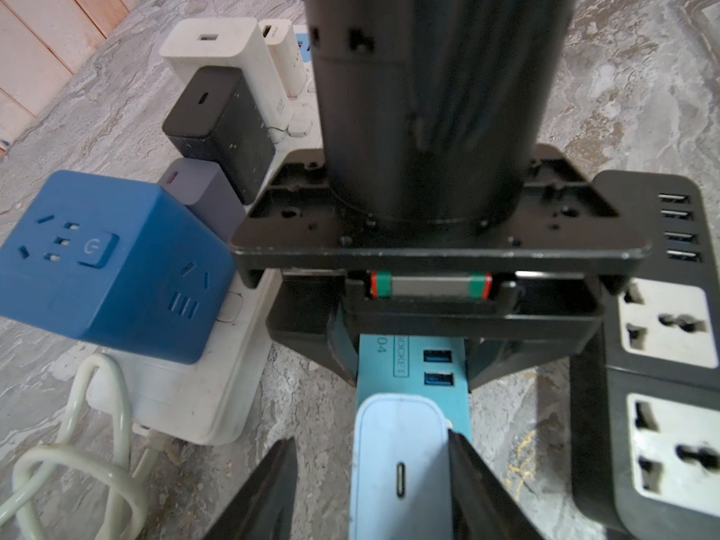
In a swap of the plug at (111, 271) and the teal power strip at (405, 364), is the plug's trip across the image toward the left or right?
right

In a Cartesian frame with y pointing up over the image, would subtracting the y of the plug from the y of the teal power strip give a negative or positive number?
negative

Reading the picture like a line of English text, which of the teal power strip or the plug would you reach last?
the teal power strip

